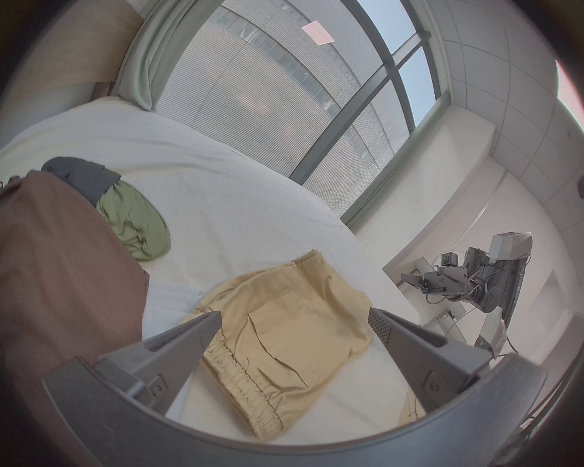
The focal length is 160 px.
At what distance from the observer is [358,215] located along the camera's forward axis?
2059 mm

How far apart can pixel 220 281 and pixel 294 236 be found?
0.328 m

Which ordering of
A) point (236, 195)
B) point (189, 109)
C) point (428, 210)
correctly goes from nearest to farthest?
1. point (236, 195)
2. point (189, 109)
3. point (428, 210)

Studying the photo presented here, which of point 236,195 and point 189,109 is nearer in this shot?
point 236,195

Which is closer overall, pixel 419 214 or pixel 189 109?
pixel 189 109

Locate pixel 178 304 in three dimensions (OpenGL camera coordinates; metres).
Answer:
(-0.138, -0.085, -0.156)

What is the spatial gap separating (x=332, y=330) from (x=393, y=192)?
2105mm

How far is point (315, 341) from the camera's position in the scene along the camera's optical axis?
0.743 ft

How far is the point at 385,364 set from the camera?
0.970 ft

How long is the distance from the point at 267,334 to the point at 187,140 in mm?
761

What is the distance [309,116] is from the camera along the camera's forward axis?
115.8cm

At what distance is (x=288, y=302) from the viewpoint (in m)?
0.261

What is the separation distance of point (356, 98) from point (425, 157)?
1245 millimetres

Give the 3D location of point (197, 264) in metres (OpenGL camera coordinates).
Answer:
(-0.147, -0.048, -0.223)

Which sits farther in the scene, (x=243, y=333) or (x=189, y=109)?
(x=189, y=109)

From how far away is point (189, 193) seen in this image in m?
0.324

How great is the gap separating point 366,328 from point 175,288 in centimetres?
39.5

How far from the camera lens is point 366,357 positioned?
0.283 meters

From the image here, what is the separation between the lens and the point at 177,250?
21.6 centimetres

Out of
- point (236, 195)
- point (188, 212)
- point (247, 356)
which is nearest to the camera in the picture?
point (247, 356)

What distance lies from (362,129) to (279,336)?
5.996ft

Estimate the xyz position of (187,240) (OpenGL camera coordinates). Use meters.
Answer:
(-0.178, -0.011, -0.240)

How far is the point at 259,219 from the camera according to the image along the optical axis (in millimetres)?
456
